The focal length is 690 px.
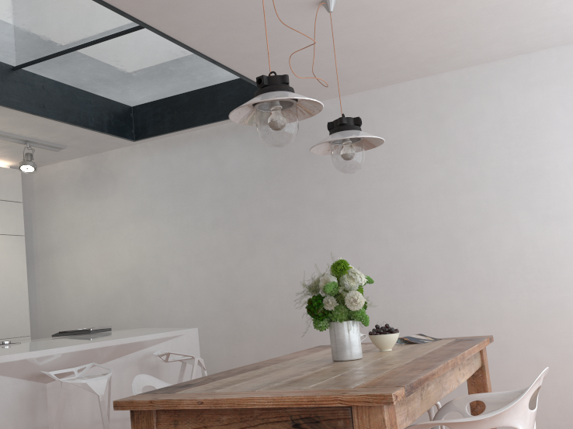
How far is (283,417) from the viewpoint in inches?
82.0

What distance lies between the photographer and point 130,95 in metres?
5.64

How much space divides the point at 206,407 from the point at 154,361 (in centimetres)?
256

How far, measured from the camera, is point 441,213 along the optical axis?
16.1 ft

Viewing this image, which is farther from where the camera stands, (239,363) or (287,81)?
(239,363)

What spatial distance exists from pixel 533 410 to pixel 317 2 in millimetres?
2231

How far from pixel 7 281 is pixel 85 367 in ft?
8.11

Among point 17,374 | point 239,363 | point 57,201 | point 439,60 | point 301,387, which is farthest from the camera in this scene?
point 57,201

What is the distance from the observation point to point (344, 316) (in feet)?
9.69

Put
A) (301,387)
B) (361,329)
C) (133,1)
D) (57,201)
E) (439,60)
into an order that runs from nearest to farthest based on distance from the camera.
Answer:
(301,387), (133,1), (439,60), (361,329), (57,201)

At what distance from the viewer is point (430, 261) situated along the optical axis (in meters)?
4.93

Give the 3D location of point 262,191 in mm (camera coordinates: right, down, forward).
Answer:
(-197, -186, 5505)

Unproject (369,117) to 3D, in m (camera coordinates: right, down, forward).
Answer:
(0.62, -0.72, 5.18)

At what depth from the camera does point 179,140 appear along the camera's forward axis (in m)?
5.86

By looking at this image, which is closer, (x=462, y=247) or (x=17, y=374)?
(x=17, y=374)

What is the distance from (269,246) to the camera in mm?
5446

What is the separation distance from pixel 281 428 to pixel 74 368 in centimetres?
211

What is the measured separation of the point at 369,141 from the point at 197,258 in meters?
2.58

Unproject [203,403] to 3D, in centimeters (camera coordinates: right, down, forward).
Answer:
(-26, 59, 214)

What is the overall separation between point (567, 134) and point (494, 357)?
5.07ft

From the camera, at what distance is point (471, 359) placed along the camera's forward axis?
3.28 meters

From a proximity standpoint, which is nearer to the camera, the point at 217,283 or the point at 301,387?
the point at 301,387

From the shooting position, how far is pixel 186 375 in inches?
192
